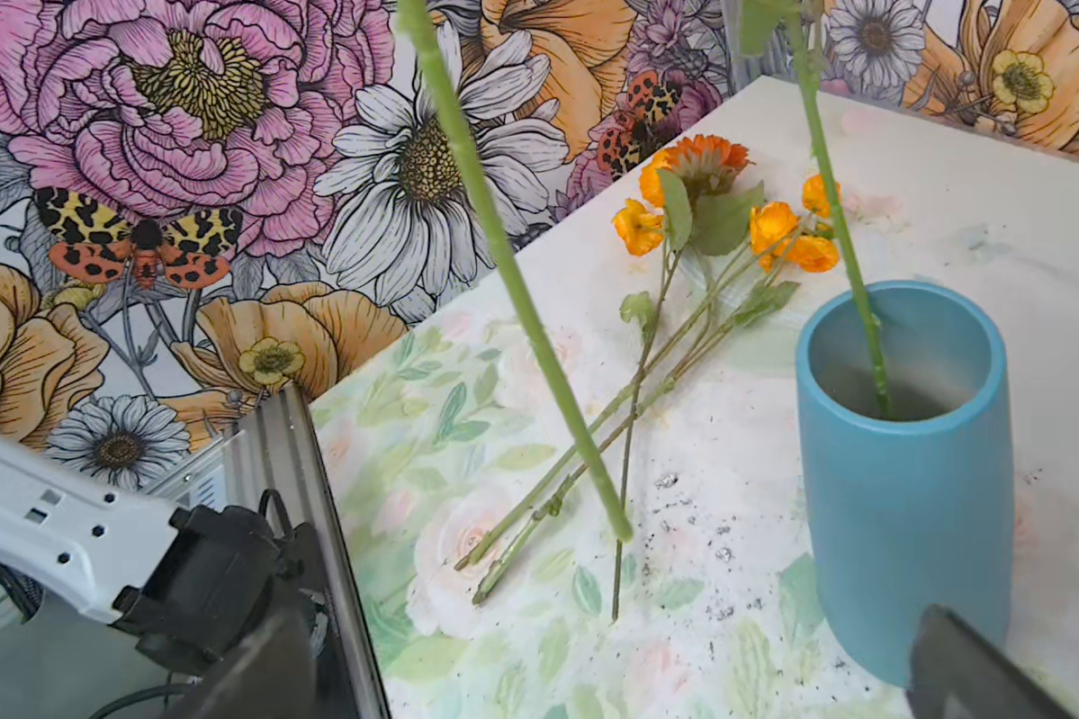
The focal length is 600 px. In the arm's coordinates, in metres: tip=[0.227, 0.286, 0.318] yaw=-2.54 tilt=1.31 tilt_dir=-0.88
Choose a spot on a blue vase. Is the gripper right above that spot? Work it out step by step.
Blue vase: at (912, 517)
Going straight down, the gripper lands: below the image
Error right in the image ≈ 0.075 m
Error up in the image ≈ 0.079 m
Image right, in the arm's axes = (cos(yaw), sin(yaw)) = (cos(-2.54), sin(-2.54)) = (-0.824, -0.566)
Image up, in the arm's axes = (-sin(yaw), cos(yaw)) = (0.566, -0.824)
Move = error right × image right + error up × image up = 0.075 × (-0.824, -0.566) + 0.079 × (0.566, -0.824) = (-0.017, -0.108) m
Target = tip + move = (0.227, 0.286) + (-0.017, -0.108) = (0.210, 0.178) m
Length of the move = √((-0.017)² + (-0.108)²) = 0.109 m
Lined up (within 0.02 m)? 0.109 ≥ 0.02, so no
